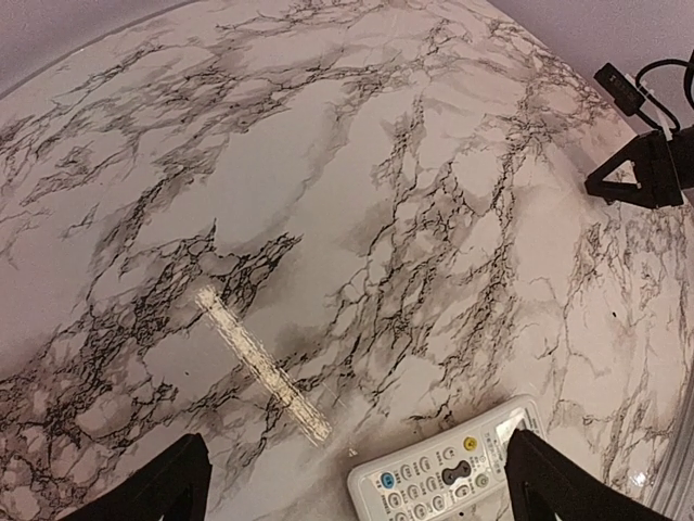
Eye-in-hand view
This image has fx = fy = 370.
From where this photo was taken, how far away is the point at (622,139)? Seen from the camera, the point at (622,139) lies at a depth of 16.6 inches.
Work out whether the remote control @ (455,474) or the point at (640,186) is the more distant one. Measured from the camera, the farther of the remote control @ (455,474) and the point at (640,186) is the point at (640,186).
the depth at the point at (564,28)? Seen from the camera, the point at (564,28) lies at a depth of 18.1 inches.
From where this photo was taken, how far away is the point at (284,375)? Seen from the camera, the point at (284,375) lies at a depth of 7.9 inches.
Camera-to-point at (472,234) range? The point at (472,234) lies at roughly 10.7 inches from the camera.
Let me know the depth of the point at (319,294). Looking through the camera, the point at (319,294) is about 8.9 inches away.
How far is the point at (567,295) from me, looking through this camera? The range from the camera to the point at (567,295) is 10.8 inches.
